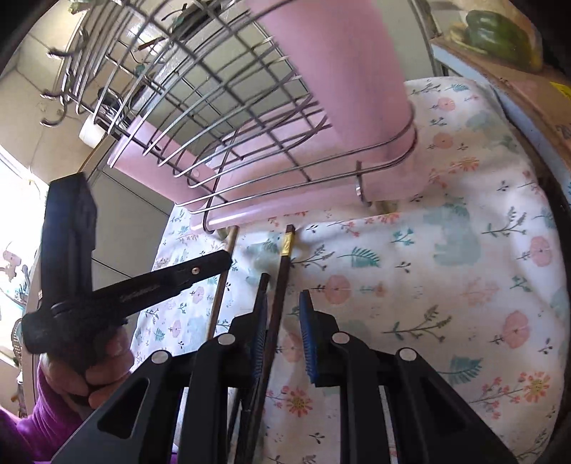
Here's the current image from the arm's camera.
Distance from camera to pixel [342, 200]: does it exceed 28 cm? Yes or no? no
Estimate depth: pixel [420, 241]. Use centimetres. 13.4 cm
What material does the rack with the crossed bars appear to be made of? Metal wire
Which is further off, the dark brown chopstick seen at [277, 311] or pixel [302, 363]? the dark brown chopstick seen at [277, 311]
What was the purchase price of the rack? The photo cannot show this.
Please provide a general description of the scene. A wire rack and pink containers stand on a surface with a floral pattern of leaves and flowers. Several slender sticks lie in front of the rack, near the black jaws of a gripper. On the left, a hand emerging from a purple sleeve grasps a black device.
